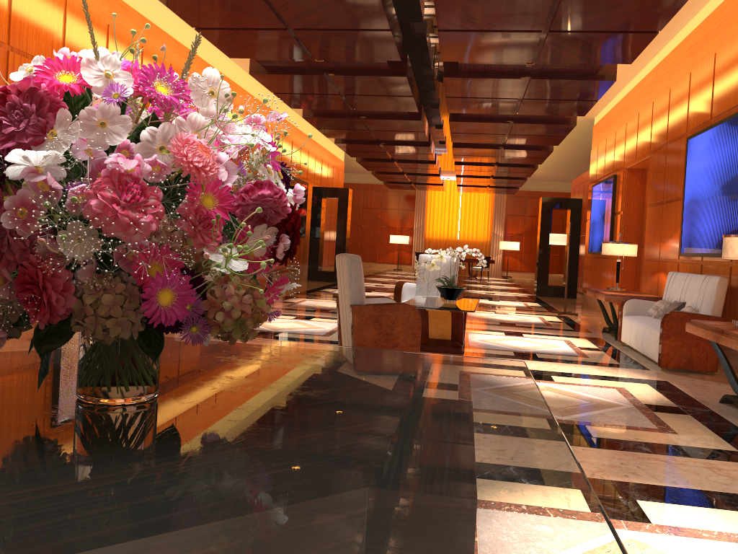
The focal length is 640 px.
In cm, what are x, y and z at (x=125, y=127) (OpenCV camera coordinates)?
(-37, -19, 97)

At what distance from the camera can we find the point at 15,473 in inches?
30.8

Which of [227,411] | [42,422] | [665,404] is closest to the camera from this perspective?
[42,422]

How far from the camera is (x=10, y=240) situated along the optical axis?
93cm

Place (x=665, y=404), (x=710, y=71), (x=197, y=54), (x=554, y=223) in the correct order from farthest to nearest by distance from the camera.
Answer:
1. (x=554, y=223)
2. (x=197, y=54)
3. (x=710, y=71)
4. (x=665, y=404)

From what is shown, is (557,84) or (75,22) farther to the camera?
(557,84)

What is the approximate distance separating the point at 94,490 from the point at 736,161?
6.93 meters

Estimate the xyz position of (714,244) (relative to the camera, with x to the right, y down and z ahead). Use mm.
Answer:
(3657, -77, 6758)

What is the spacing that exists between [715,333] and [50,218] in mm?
4644

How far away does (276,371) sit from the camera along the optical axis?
1.48m

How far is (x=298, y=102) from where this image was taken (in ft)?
33.9

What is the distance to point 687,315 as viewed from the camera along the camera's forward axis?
6.04 metres

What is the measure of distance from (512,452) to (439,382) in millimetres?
484

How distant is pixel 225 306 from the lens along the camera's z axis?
3.36ft

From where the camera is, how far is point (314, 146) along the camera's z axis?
1767 centimetres

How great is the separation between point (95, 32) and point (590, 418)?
6.49 meters

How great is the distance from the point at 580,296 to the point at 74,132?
17081 millimetres

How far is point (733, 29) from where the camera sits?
22.3 ft

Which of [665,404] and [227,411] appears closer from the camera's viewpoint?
[227,411]

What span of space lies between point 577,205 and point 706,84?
8619 millimetres

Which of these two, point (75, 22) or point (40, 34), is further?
point (75, 22)

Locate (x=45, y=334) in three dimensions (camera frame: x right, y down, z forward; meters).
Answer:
(-0.50, 0.13, 0.99)

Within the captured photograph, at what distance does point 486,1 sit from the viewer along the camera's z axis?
225 inches
